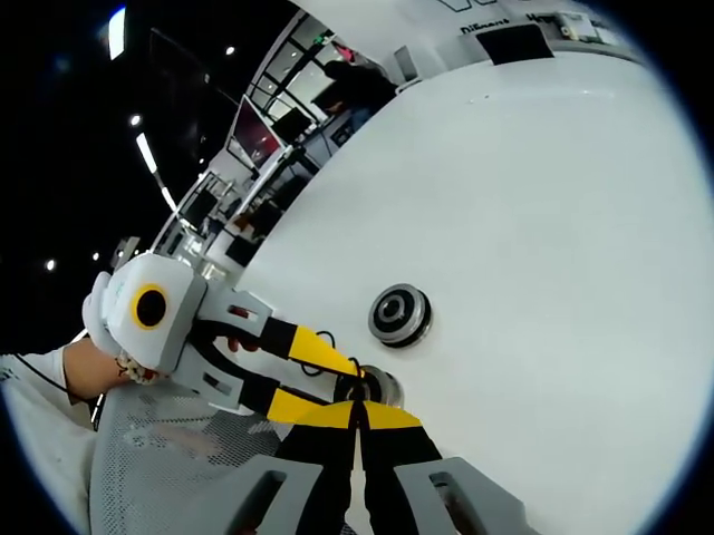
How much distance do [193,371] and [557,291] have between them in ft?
0.765

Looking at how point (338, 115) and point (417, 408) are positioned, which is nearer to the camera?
point (417, 408)

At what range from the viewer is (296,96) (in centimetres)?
296.5

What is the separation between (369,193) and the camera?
1.047ft

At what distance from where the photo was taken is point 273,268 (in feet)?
1.316

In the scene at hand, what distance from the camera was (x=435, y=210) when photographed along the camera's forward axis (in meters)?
0.209

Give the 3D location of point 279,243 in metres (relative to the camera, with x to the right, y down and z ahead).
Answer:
(-0.163, -0.083, 0.457)

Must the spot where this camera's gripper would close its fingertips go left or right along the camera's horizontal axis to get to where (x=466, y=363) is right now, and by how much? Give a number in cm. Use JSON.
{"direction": "right", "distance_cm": 5.7}

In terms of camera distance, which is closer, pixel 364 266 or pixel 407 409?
pixel 407 409

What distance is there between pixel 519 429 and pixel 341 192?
0.408m

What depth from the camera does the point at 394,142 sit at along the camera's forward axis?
39.2 cm

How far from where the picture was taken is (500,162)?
0.606ft

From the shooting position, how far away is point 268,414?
11.4 cm

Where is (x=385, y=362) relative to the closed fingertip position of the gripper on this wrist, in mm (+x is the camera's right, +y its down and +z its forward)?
(14, -8, 29)

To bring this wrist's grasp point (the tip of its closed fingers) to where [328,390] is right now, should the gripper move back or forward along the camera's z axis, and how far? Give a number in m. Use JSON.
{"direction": "forward", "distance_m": 0.046}

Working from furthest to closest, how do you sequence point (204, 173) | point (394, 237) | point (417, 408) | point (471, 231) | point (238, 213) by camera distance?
point (204, 173) > point (238, 213) > point (394, 237) > point (471, 231) > point (417, 408)

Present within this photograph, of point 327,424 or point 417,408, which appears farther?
point 417,408

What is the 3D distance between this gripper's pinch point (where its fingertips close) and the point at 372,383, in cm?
0.6

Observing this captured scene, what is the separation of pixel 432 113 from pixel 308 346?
499mm

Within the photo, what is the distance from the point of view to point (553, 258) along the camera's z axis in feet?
0.365

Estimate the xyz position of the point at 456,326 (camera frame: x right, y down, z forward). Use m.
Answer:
(0.061, 0.026, 0.136)

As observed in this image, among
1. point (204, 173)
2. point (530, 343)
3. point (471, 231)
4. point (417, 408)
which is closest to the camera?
point (530, 343)

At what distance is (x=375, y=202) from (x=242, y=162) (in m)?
5.793

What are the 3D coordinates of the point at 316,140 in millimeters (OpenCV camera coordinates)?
(-385, -1284, 1806)

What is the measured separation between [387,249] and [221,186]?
5.642 m

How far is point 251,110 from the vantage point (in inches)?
20.18

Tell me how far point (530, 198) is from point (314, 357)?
0.197 m
